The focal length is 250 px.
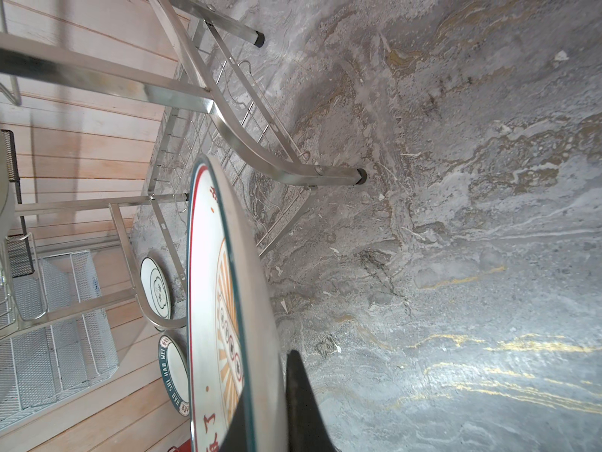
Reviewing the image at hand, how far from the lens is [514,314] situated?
8.53 inches

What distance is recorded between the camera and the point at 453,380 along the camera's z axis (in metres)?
0.250

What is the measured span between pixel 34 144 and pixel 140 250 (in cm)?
39.2

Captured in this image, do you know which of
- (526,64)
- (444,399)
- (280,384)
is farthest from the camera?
(444,399)

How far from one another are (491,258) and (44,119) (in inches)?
28.96

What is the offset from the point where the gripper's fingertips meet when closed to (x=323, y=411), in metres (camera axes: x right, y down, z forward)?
(0.040, 0.189, 0.261)

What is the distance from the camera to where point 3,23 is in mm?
325

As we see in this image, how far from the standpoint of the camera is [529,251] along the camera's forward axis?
0.206 meters

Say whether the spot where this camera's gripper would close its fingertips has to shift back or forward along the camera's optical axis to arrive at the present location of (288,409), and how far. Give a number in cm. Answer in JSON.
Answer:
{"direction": "back", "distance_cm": 2.7}

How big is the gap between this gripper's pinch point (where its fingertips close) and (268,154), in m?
0.129

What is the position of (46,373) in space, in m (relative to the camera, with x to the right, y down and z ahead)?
(-0.581, 0.317, 0.520)

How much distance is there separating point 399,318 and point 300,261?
0.434 feet

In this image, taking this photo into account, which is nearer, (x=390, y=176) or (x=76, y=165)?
(x=390, y=176)

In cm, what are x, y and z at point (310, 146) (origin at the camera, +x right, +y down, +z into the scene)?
(0.9, -9.2, 31.1)

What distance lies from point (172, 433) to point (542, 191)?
3.071 ft

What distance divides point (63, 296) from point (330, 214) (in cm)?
75.0

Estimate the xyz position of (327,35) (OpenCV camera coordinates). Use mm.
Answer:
(27, -196, 278)

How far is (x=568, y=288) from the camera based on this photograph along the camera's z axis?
0.646 feet

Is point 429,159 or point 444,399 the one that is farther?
point 444,399

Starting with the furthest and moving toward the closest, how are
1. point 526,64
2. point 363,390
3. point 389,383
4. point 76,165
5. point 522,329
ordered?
point 76,165
point 363,390
point 389,383
point 522,329
point 526,64

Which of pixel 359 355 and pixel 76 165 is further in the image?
pixel 76 165

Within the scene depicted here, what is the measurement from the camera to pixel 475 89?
0.691ft

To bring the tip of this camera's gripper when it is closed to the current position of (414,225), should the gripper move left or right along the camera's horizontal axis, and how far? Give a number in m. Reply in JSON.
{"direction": "right", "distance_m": 0.116}

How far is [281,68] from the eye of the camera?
0.322 m

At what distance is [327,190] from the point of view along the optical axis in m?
0.304

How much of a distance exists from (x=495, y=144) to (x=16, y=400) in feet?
3.047

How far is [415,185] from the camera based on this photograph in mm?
245
